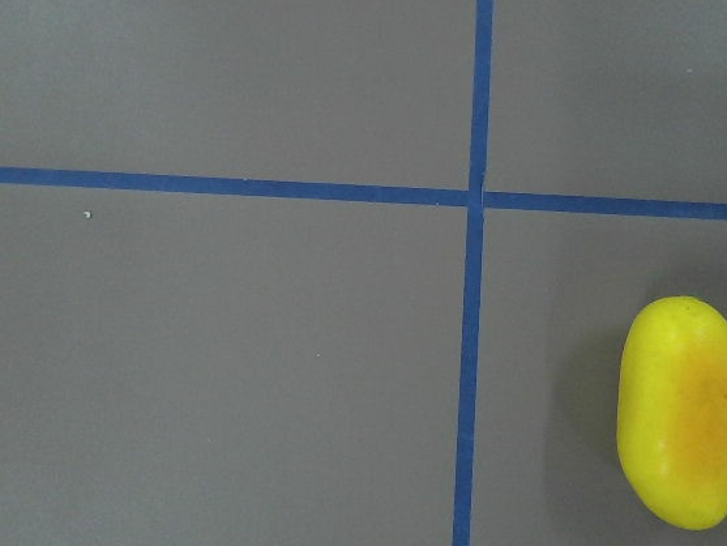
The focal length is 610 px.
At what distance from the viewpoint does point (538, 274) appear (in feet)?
1.194

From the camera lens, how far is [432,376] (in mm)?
363

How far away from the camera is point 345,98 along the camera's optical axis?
0.367 m

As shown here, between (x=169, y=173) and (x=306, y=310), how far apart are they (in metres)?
0.118

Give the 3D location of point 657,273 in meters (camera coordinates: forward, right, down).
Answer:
(0.364, 0.175, 0.000)

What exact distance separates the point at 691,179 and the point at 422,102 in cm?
16.8

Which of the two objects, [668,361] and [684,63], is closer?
[668,361]

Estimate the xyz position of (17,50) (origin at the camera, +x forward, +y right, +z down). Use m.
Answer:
(0.369, -0.214, -0.138)

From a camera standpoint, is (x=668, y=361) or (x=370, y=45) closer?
(x=668, y=361)

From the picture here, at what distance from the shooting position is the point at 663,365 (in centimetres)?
31.4

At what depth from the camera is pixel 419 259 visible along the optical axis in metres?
0.364

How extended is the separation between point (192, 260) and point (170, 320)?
0.039 meters

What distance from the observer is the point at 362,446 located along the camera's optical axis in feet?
1.187

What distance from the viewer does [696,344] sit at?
0.311m

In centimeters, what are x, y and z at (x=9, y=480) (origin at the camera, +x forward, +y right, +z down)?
(36.2, -21.3, 12.5)

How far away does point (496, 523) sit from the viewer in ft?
1.183

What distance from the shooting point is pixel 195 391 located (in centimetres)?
36.3

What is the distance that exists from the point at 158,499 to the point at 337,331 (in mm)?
147

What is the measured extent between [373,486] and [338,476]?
22 mm

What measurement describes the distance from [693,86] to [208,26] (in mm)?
297
